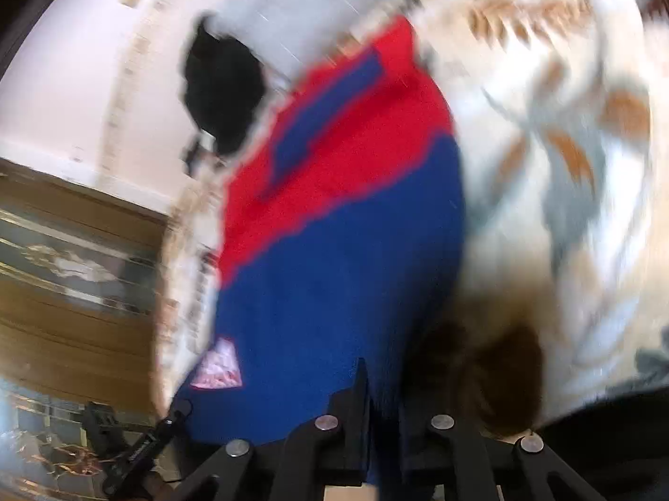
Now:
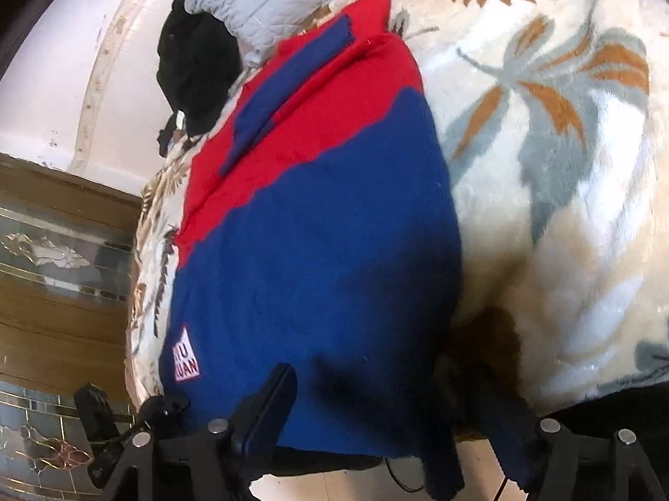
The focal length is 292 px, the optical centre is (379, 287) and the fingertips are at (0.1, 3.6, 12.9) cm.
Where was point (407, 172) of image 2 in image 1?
[447, 215]
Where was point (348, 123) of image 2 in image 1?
[386, 161]
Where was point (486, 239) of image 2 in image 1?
[514, 271]
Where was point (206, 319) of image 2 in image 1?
[248, 337]
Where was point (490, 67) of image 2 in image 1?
[515, 113]
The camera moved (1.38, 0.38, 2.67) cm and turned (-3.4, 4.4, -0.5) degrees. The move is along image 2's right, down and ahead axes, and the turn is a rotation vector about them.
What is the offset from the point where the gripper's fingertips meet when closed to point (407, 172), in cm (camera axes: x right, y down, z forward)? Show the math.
Same point in image 1: (447, 215)
Lens distortion: too large to triangulate
Depth by eye ~ 13.6 cm
Right of the camera ~ 1.4 cm
Down from the camera ~ -5.7 cm
Offset = (right, down, depth) - fingertips = (1.4, -5.7, 13.6) - (0.1, 3.6, 12.9) = (1.3, -9.3, 0.7) cm
Between the fingers? no
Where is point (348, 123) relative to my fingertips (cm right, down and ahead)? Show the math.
Same point in image 1: (386, 161)
Lens distortion: too large to triangulate
Depth by eye ~ 17.6 cm
Right of the camera ~ -2.1 cm
Down from the camera ~ -11.2 cm
Offset = (right, down, depth) - fingertips = (-2.1, -11.2, 17.6) - (0.1, 3.6, 12.9) = (-2.2, -14.8, 4.7) cm
Between the fingers? no
